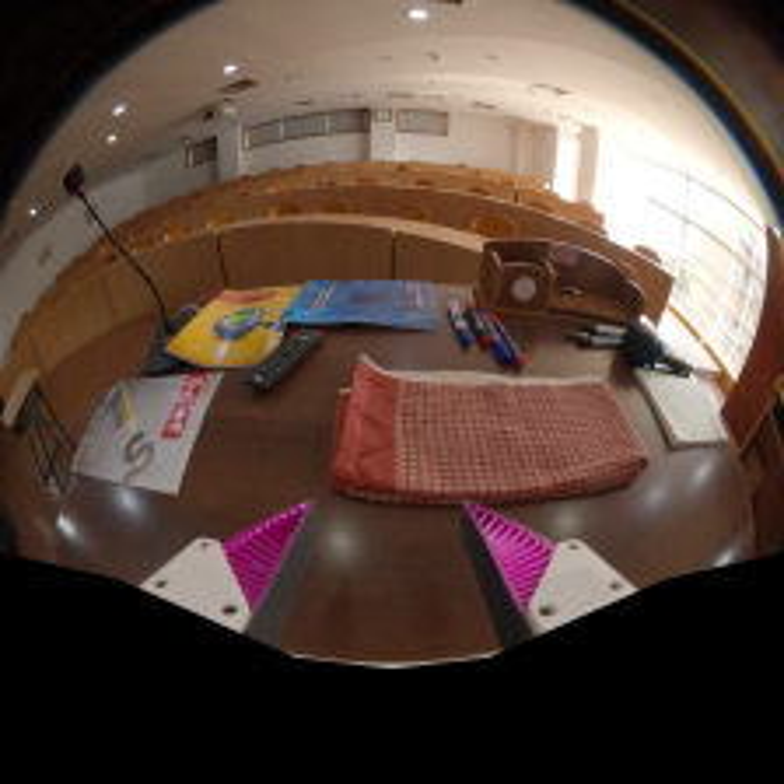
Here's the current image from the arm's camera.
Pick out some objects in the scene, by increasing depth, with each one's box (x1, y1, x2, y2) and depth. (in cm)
- red checkered cloth: [329, 357, 648, 504], 32.3 cm
- black microphone: [63, 164, 192, 374], 41.6 cm
- black remote control: [245, 329, 322, 392], 44.2 cm
- yellow magazine: [168, 287, 301, 368], 50.4 cm
- wooden desk organizer: [480, 238, 644, 326], 50.8 cm
- blue booklet: [280, 280, 441, 329], 56.3 cm
- wooden chair: [469, 214, 518, 238], 219.4 cm
- wooden chair: [396, 203, 430, 220], 222.9 cm

